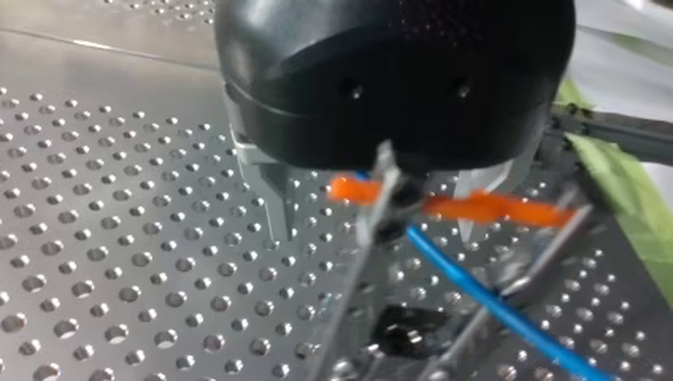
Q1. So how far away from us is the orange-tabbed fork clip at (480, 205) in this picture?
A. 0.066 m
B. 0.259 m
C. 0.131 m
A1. A. 0.066 m

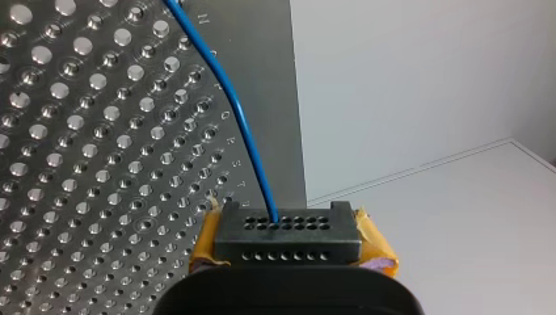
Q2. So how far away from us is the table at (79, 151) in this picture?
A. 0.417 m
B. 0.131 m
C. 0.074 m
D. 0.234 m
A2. D. 0.234 m

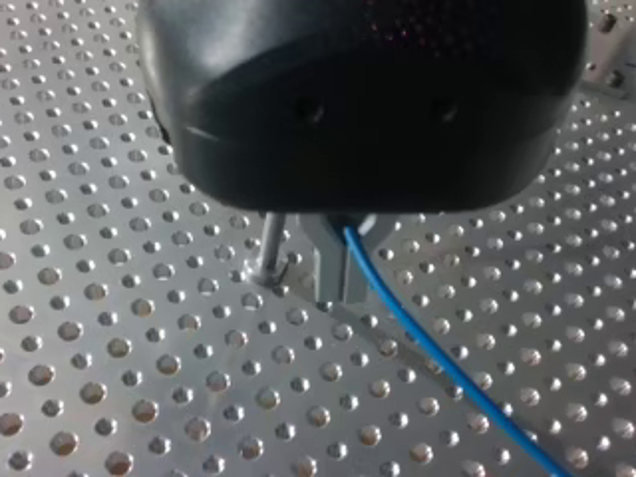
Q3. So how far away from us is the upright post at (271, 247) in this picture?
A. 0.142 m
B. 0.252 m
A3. B. 0.252 m

